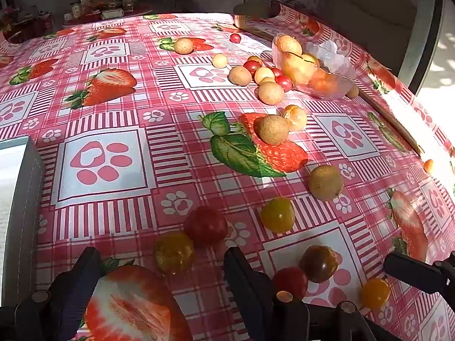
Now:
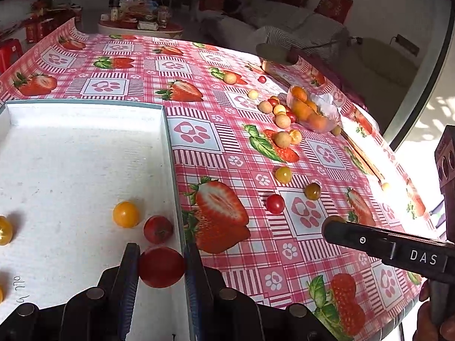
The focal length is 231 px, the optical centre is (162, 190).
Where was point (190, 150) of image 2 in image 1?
[87, 202]
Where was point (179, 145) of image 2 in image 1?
[70, 197]
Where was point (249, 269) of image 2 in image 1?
out of view
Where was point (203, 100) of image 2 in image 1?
[135, 89]
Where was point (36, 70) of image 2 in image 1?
out of view
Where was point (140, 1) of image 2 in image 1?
out of view
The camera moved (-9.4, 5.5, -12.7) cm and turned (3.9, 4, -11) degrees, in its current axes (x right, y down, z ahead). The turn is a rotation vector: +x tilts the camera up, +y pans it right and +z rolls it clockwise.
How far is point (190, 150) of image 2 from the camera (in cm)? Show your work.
In image 1: (87, 202)
Lens distortion: small
Corrected for the turn = (87, 202) rotated by (-3.9, -4, 11) degrees = (66, 202)
Parallax in x = 66 - 190 = -124 px
Pixels from centre = 66 - 162 = -96 px
Depth = (focal length * move right - pixels from centre * move ahead) / parallax = (231 * (-9.4) - (-96) * (-12.7)) / (-124) = (-2171.4 - 1219.2) / (-124) = -3390.6 / (-124) = 27.3 cm
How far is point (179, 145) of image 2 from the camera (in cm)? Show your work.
In image 1: (70, 197)
Lens distortion: small
Corrected for the turn = (70, 197) rotated by (-3.9, -4, 11) degrees = (49, 193)
Parallax in x = 49 - 179 = -130 px
Pixels from centre = 49 - 162 = -113 px
Depth = (focal length * move right - pixels from centre * move ahead) / parallax = (231 * (-9.4) - (-113) * (-12.7)) / (-130) = (-2171.4 - 1435.1) / (-130) = -3606.5 / (-130) = 27.7 cm
